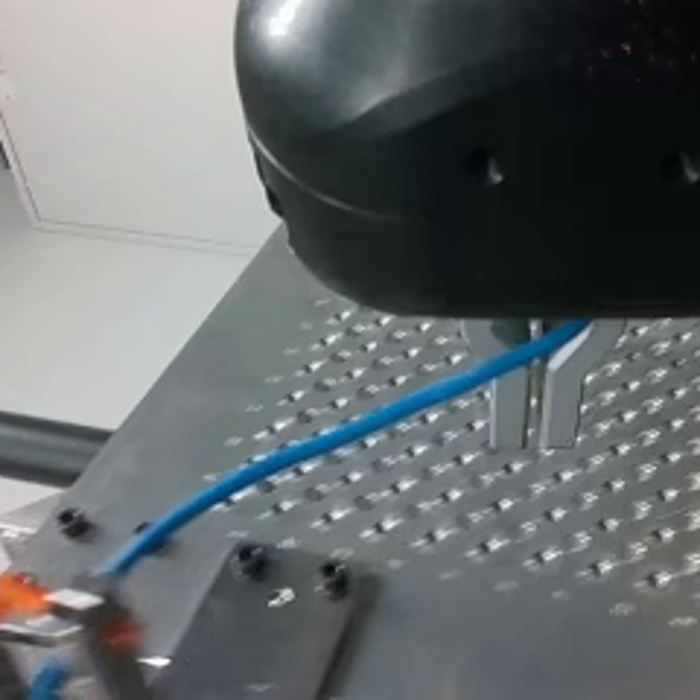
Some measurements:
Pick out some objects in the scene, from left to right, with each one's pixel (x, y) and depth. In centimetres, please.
1. black bolt: [74, 526]; 31.9 cm
2. black bolt: [249, 561]; 30.3 cm
3. dark metal plate: [275, 631]; 28.8 cm
4. black bolt: [333, 576]; 30.3 cm

